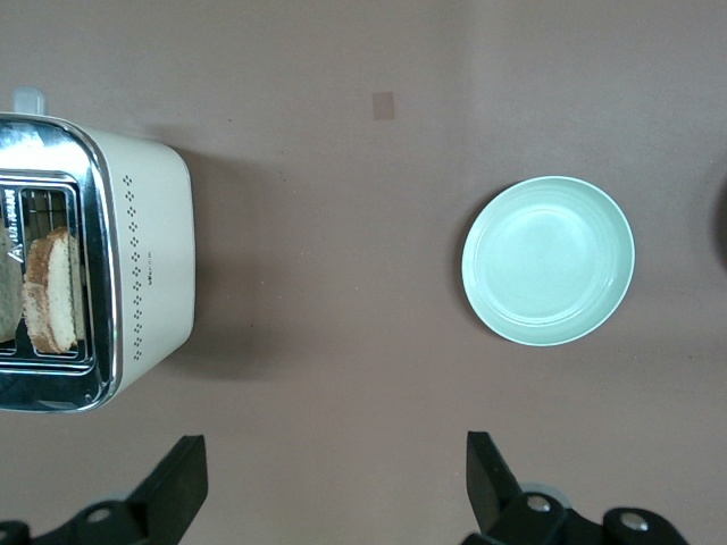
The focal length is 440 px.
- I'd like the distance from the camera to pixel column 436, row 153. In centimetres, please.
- 50.8 cm or so.
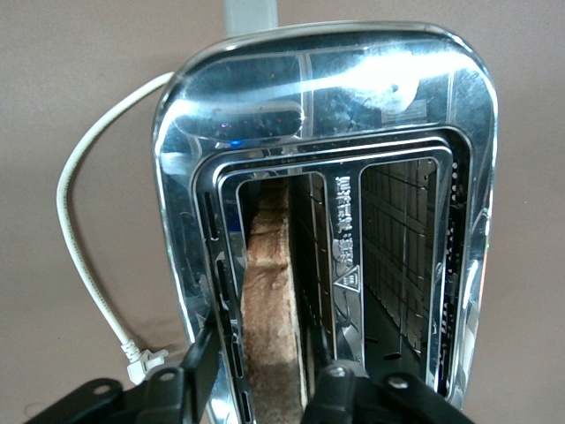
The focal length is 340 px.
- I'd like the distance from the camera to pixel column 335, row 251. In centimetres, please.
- 15.2 cm or so.
